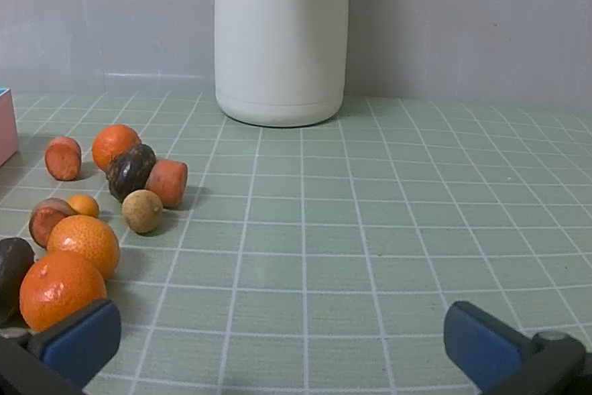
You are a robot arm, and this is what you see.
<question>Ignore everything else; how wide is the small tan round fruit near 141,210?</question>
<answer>25 millimetres</answer>
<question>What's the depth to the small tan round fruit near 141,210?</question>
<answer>290 millimetres</answer>
